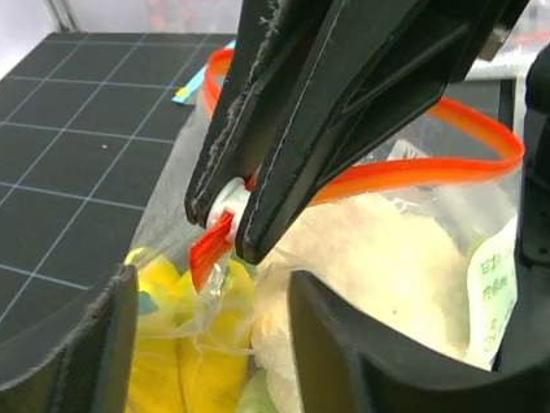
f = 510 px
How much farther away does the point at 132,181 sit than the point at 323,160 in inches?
16.8 inches.

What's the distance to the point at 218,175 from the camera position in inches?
Its depth is about 4.7 inches.

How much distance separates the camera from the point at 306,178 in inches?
It's about 4.7 inches away.

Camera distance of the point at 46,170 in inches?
The point at 46,170 sits about 23.0 inches away.

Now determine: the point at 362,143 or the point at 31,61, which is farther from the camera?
The point at 31,61, by depth.

